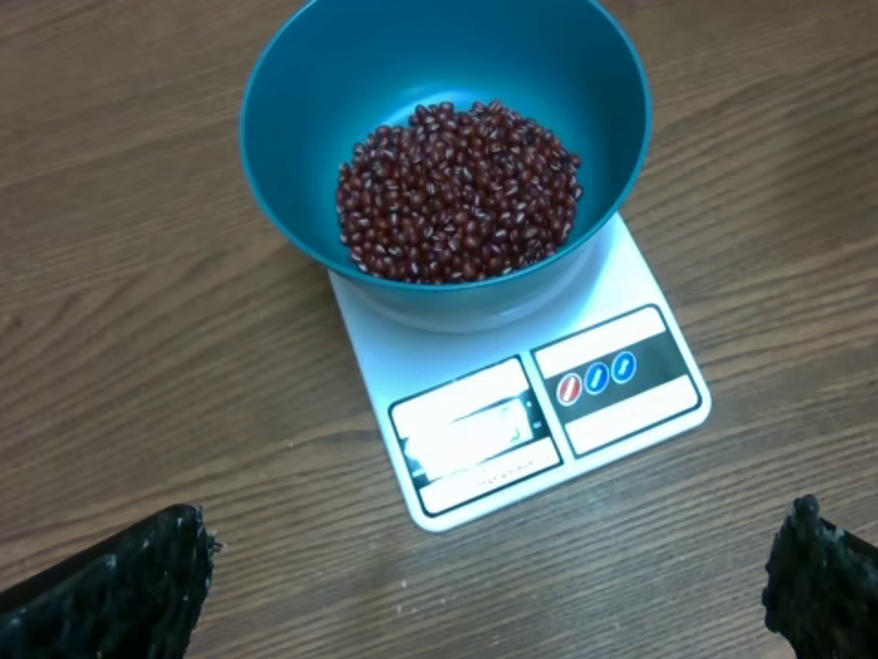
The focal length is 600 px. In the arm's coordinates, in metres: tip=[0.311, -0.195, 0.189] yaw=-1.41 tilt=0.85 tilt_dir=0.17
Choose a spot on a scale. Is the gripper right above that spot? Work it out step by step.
Scale: at (516, 403)
Spot straight below the gripper: (502, 563)
Gap right in the picture: about 0.006 m
Gap up in the picture: about 0.071 m
Picture right, in the arm's axes = (cos(yaw), sin(yaw)) = (cos(-1.41), sin(-1.41)) = (0.160, -0.987)
Picture up, in the arm's axes = (-sin(yaw), cos(yaw)) = (0.987, 0.160)
Move = gap right * picture right + gap up * picture up = 0.006 * (0.160, -0.987) + 0.071 * (0.987, 0.160) = (0.071, 0.005) m
New position = tip + move = (0.311, -0.195) + (0.071, 0.005) = (0.382, -0.190) m
Length of the move = sqrt(0.071^2 + 0.005^2) = 0.071 m
Lined up (within 0.02 m)? 0.071 >= 0.02, so no
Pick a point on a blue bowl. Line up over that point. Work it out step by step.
Blue bowl: at (364, 57)
Spot straight below the gripper: (502, 563)
Gap right in the picture: about -0.068 m
Gap up in the picture: about 0.229 m
Picture right, in the arm's axes = (cos(yaw), sin(yaw)) = (cos(-1.41), sin(-1.41)) = (0.160, -0.987)
Picture up, in the arm's axes = (-sin(yaw), cos(yaw)) = (0.987, 0.160)
Move = gap right * picture right + gap up * picture up = -0.068 * (0.160, -0.987) + 0.229 * (0.987, 0.160) = (0.215, 0.104) m
New position = tip + move = (0.311, -0.195) + (0.215, 0.104) = (0.526, -0.091) m
Length of the move = sqrt(0.215^2 + 0.104^2) = 0.239 m
Lined up before moving (within 0.02 m)? 0.239 >= 0.02, so no
